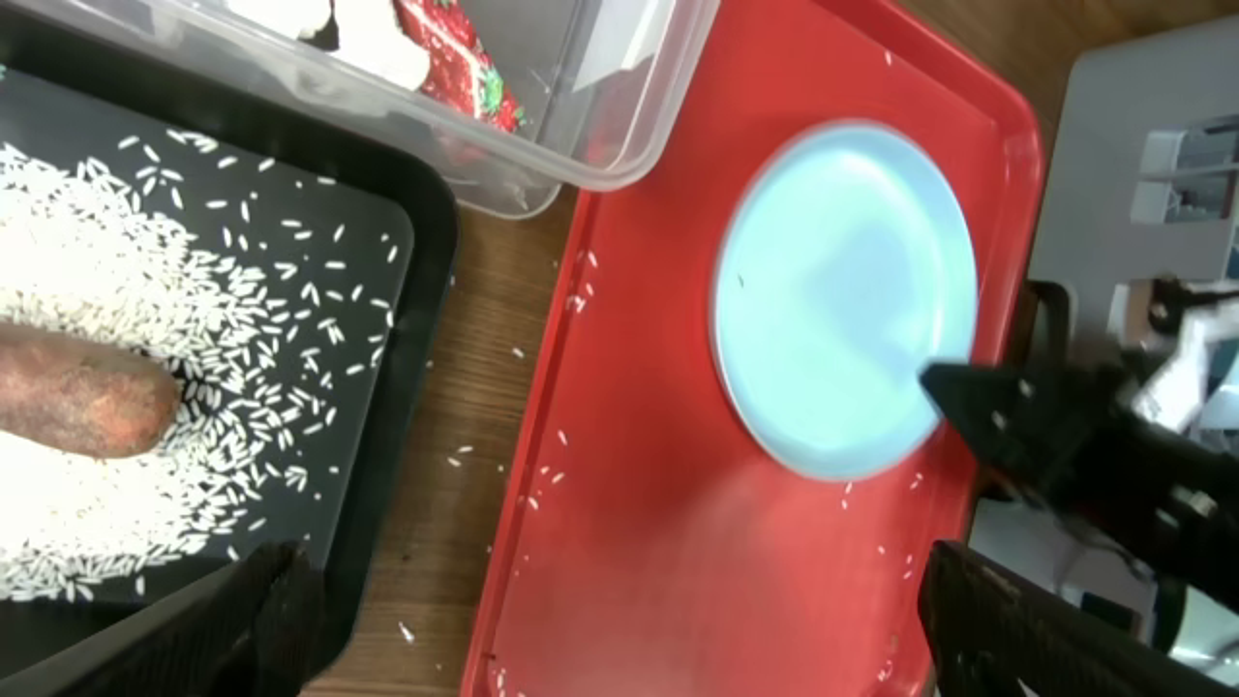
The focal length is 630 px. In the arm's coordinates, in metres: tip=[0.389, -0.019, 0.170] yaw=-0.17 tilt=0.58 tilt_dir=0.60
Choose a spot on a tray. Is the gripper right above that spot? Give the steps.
Tray: at (703, 574)
Going straight down, the gripper lands at: (429, 403)
Error right in the picture ≈ 0.136 m
Error up in the picture ≈ -0.096 m
Picture right, in the arm's axes = (cos(yaw), sin(yaw)) = (cos(-0.17), sin(-0.17)) = (0.986, -0.169)
Picture up, in the arm's axes = (-sin(yaw), cos(yaw)) = (0.169, 0.986)
Move = error right × picture right + error up × picture up = 0.136 × (0.986, -0.169) + (-0.096) × (0.169, 0.986) = (0.118, -0.118) m
Goal = tip + move = (0.389, -0.019) + (0.118, -0.118) = (0.507, -0.137) m
Length of the move = √(0.118² + (-0.118)²) = 0.167 m
Lined up (within 0.02 m)? 0.167 ≥ 0.02, so no
